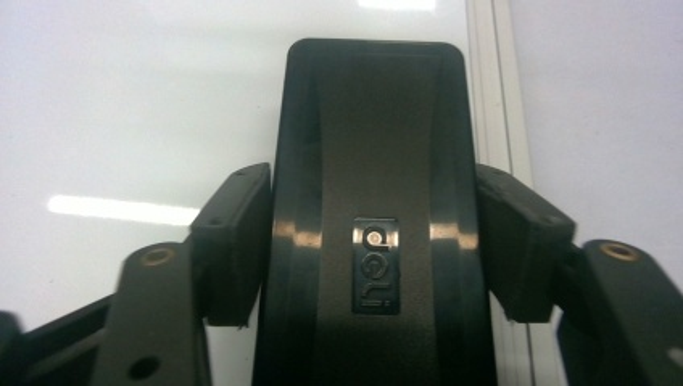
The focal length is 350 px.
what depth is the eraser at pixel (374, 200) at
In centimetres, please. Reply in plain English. 8.1 cm from the camera.
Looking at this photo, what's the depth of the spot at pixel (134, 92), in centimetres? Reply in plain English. It's about 13.5 cm away.
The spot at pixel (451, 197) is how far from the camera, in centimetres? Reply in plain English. Approximately 8.0 cm.
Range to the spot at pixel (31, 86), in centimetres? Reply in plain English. It's 13.4 cm away.
